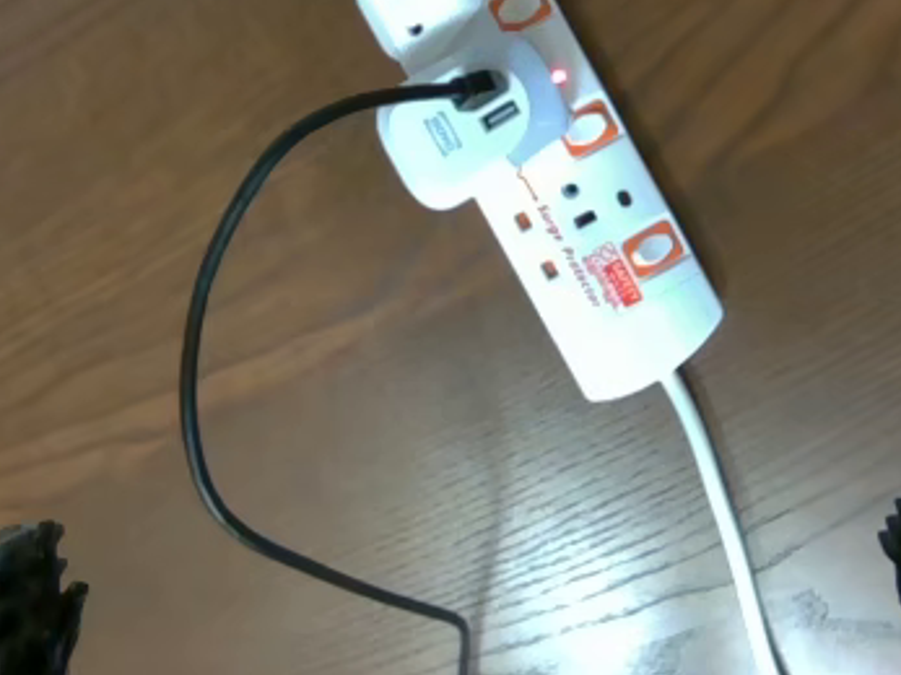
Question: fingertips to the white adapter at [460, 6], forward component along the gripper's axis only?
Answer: 10.5in

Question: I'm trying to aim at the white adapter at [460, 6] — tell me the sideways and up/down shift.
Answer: right by 0.1in, up by 1.0in

